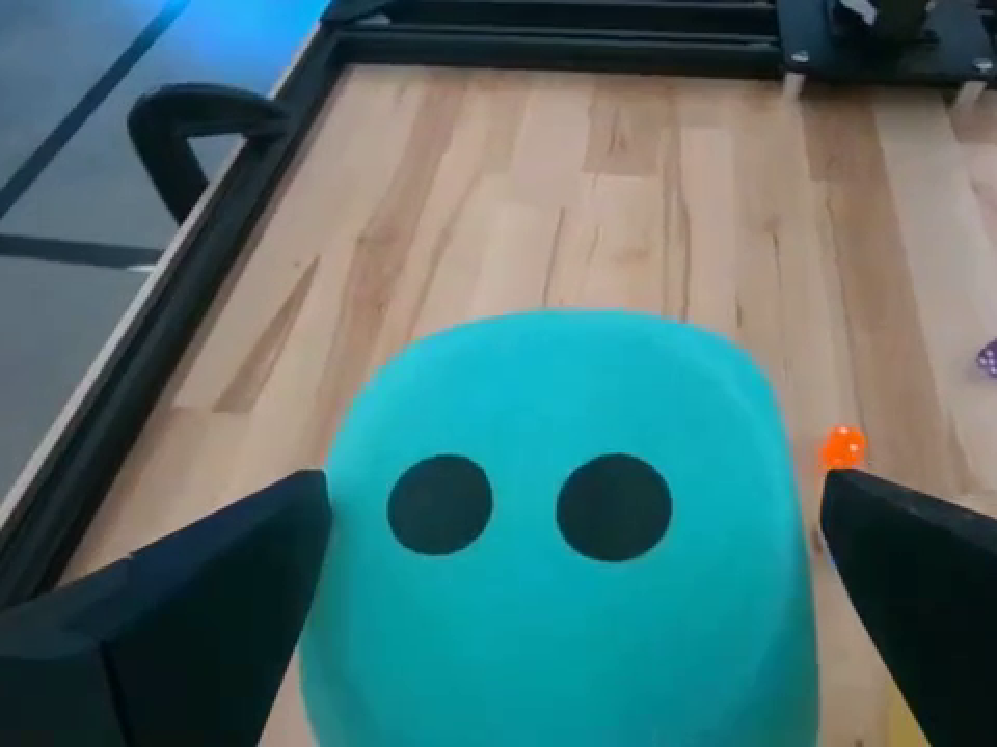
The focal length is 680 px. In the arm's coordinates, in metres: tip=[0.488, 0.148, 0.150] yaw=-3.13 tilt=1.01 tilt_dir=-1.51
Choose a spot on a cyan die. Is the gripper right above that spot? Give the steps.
Cyan die: at (570, 517)
Where the gripper would land: (585, 496)
Offset right in the picture ≈ -0.002 m
Offset up in the picture ≈ -0.005 m
Picture right, in the arm's axes = (cos(yaw), sin(yaw)) = (cos(-3.13), sin(-3.13)) = (-1.000, -0.012)
Picture up, in the arm's axes = (-sin(yaw), cos(yaw)) = (0.012, -1.000)
Move = offset right × picture right + offset up × picture up = -0.002 × (-1.000, -0.012) + (-0.005) × (0.012, -1.000) = (0.002, 0.005) m
Target = tip + move = (0.488, 0.148) + (0.002, 0.005) = (0.490, 0.153) m
Distance to move = √(0.002² + 0.005²) = 0.005 m
Lined up (within 0.02 m)? 0.005 < 0.02, so yes
